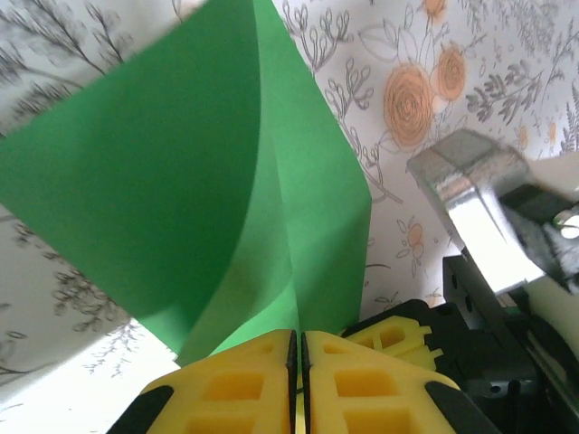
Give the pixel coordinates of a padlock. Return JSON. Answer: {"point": null}
